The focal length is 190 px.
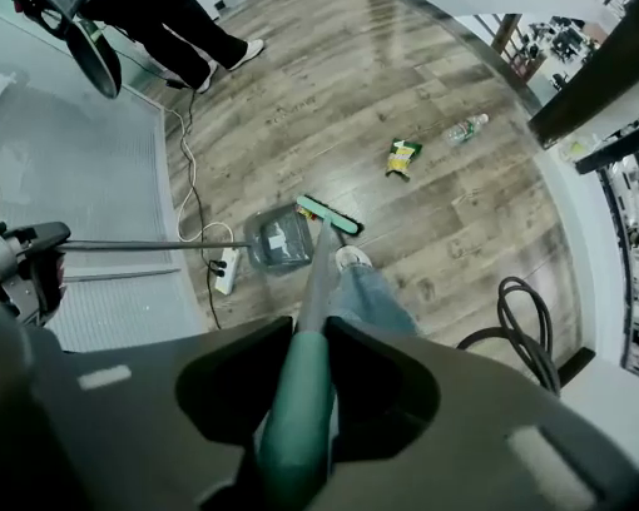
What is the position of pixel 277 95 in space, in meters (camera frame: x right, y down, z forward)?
(-0.217, -0.826, 0.767)

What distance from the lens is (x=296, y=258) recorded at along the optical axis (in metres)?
0.781

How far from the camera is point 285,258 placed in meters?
0.795

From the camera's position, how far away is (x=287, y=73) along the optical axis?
745 mm

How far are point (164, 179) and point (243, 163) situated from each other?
648 mm

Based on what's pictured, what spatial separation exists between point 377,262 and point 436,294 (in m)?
0.260

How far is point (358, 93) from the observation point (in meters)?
0.670

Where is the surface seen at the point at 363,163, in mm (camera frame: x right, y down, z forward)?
(182, -365, 694)

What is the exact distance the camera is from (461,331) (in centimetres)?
64.1

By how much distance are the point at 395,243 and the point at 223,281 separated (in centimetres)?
77.2

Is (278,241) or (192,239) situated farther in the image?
(192,239)

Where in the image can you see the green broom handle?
(297, 415)

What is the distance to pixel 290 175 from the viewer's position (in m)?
0.773

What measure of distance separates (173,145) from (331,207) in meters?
1.217

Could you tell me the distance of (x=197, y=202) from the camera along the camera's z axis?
91.6cm

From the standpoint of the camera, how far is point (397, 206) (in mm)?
676

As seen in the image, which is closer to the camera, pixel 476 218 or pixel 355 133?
pixel 476 218
